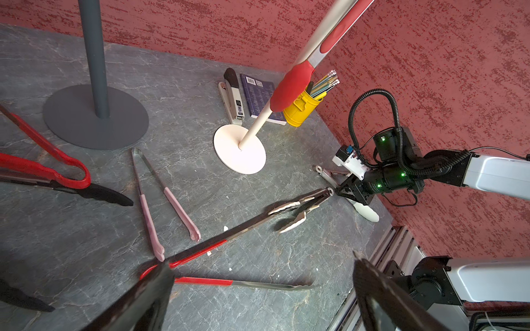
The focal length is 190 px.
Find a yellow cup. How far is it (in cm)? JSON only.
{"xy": [304, 105], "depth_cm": 58.5}
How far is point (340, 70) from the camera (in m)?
0.765
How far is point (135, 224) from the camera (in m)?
0.275
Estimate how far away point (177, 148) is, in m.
0.376
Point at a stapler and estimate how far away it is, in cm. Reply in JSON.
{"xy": [229, 86], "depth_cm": 50.0}
